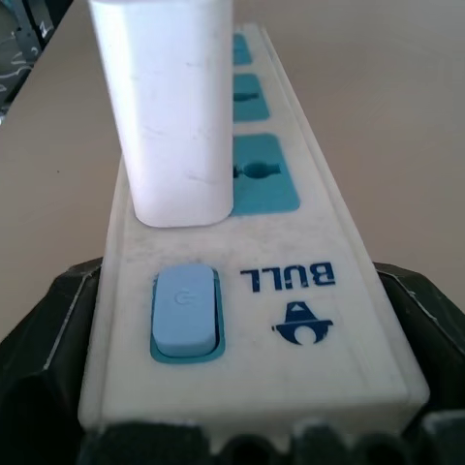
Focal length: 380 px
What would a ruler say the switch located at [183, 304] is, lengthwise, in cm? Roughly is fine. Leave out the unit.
2
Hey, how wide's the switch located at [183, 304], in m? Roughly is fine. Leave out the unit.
0.01
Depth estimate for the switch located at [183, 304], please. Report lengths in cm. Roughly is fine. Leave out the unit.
7
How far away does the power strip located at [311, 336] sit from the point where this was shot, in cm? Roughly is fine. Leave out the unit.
7
